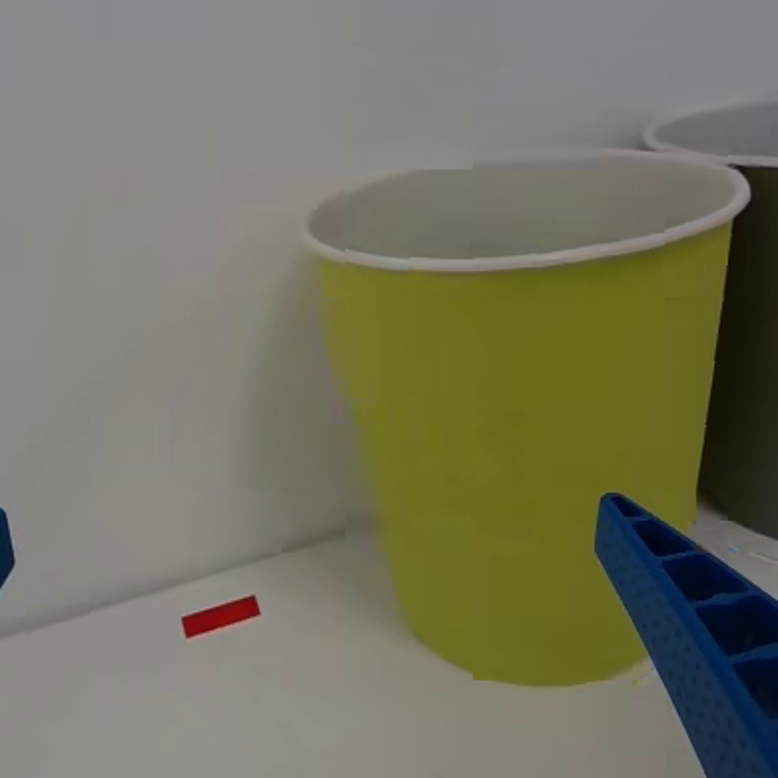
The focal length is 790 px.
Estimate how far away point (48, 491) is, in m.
0.463
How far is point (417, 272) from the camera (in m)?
0.302
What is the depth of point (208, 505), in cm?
49.4
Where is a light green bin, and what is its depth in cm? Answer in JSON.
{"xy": [523, 459], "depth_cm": 33.1}
